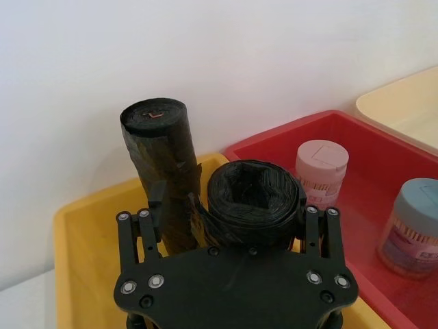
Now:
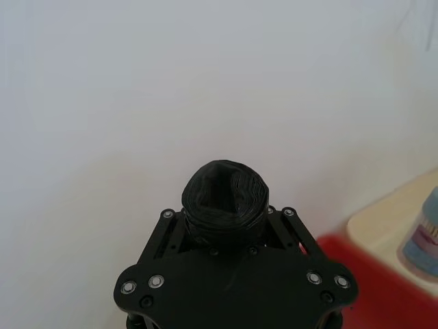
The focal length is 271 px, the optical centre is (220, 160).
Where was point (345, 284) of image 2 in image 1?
on the gripper
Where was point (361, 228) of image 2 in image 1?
[363, 102]
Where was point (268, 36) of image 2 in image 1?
out of view
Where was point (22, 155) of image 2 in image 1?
out of view
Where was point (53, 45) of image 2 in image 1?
out of view
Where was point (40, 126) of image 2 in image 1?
out of view
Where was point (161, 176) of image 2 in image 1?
out of view
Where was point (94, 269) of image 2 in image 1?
[39, 82]
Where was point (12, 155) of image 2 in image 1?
out of view
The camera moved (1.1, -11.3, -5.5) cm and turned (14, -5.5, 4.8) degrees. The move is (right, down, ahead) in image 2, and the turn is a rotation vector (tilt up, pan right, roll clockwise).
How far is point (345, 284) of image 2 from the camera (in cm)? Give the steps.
In image 1: it moves with the camera, so can't triangulate
Depth by eye ≈ 10.6 cm
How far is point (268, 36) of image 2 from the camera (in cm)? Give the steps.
In image 1: out of view, so can't triangulate
Depth by eye ≈ 31.5 cm
